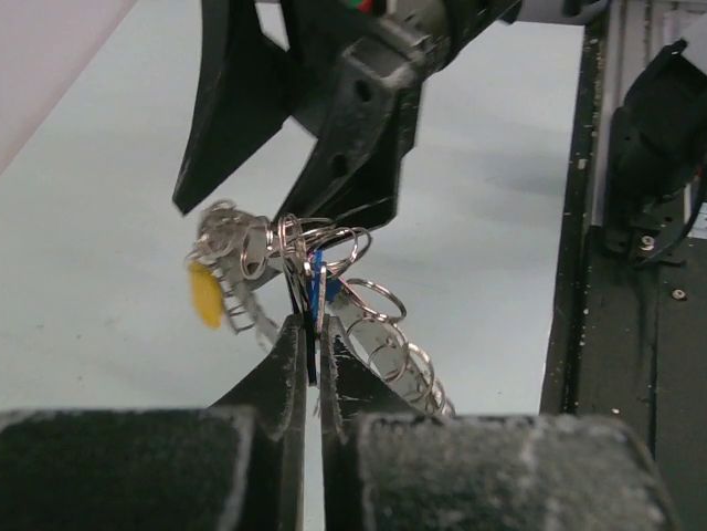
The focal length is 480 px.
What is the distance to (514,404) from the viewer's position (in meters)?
0.422

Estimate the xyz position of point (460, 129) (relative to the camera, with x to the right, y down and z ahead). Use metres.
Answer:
(0.126, -0.162, 0.579)

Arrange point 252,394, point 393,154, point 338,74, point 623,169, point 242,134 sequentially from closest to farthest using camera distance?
point 252,394, point 338,74, point 393,154, point 242,134, point 623,169

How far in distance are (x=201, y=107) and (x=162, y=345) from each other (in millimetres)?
327

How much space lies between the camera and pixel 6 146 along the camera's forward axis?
614mm

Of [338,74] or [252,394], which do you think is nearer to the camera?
[252,394]

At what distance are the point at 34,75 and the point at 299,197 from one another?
659 mm

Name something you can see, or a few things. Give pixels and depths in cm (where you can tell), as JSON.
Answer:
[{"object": "keyring", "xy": [380, 337]}, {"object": "yellow key", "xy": [204, 294]}, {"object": "blue key", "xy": [316, 290], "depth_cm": 14.5}]

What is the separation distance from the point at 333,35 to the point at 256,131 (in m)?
0.081

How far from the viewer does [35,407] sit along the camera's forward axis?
44.8 cm

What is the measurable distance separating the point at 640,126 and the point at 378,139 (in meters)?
0.367

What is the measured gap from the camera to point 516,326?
1.495 ft

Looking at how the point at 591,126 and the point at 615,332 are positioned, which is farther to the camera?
the point at 591,126

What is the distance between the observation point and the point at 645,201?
48.6cm

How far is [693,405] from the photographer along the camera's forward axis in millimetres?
404

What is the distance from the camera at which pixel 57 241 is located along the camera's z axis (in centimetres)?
54.5

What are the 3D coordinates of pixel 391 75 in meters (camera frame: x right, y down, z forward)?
(0.012, -0.059, 0.150)

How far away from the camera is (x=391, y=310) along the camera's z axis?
1.546ft
